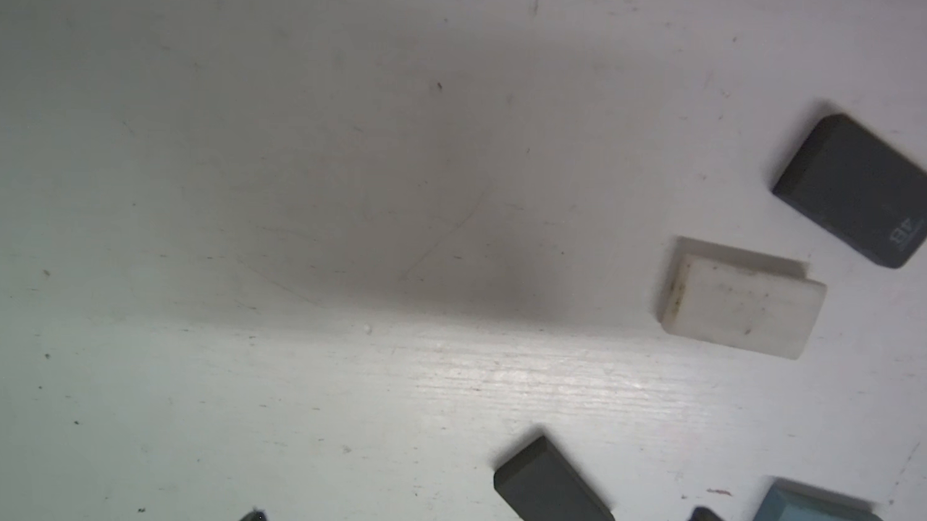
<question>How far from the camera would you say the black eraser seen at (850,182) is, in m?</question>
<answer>0.122 meters</answer>
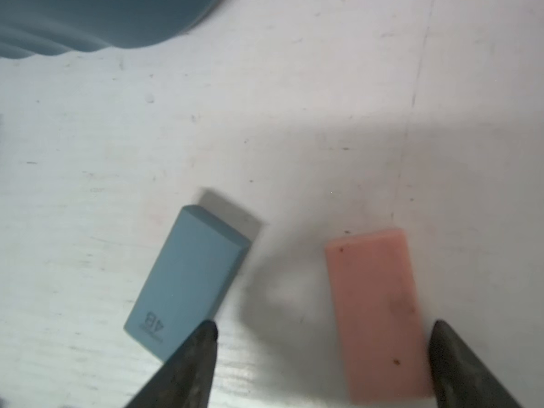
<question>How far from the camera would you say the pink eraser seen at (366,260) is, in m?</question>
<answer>0.088 meters</answer>
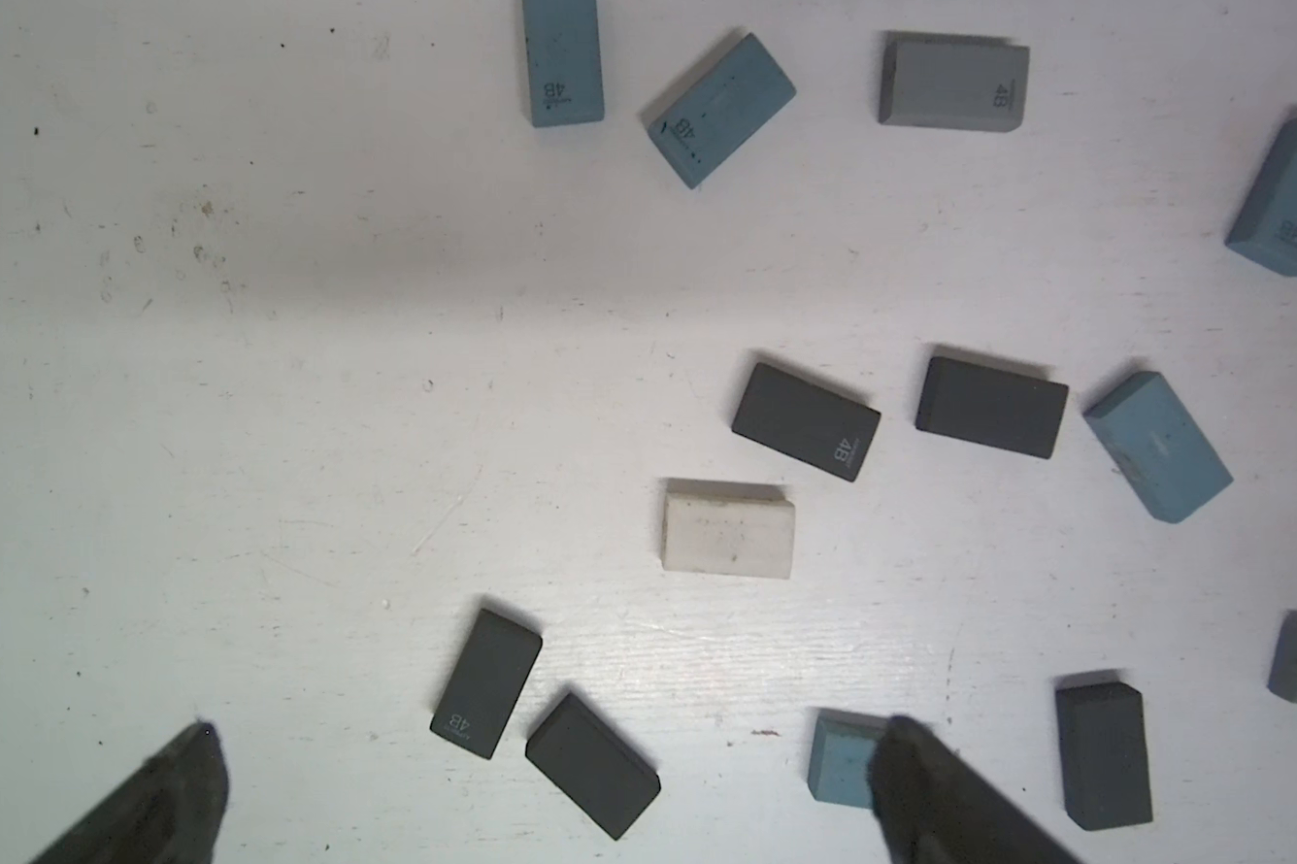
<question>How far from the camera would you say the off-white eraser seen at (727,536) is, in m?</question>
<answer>0.226 meters</answer>
